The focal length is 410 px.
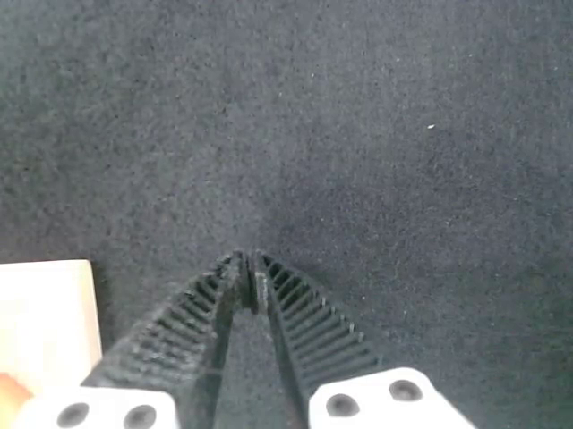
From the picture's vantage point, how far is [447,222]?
13.7 cm

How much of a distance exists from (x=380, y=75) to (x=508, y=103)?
43mm

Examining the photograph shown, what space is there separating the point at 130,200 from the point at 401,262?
0.094 metres

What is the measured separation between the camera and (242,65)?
133mm

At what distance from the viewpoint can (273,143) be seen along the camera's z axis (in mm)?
135

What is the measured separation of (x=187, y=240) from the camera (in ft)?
0.454

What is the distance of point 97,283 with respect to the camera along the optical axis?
0.140 m

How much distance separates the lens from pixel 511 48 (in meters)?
0.132

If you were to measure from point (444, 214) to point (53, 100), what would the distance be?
5.33 inches

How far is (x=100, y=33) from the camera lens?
133mm

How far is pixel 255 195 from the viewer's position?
13.7 centimetres

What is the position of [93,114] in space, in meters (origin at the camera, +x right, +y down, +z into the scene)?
(-0.062, -0.031, 0.135)

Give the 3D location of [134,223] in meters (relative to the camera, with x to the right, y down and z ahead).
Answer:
(-0.050, 0.005, 0.138)

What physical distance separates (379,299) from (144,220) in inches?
3.32

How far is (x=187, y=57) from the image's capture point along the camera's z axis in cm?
13.3

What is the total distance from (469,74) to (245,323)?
0.111 meters

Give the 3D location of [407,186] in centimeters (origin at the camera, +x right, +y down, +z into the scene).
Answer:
(4.2, -0.7, 13.6)

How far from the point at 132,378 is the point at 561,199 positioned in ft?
0.456
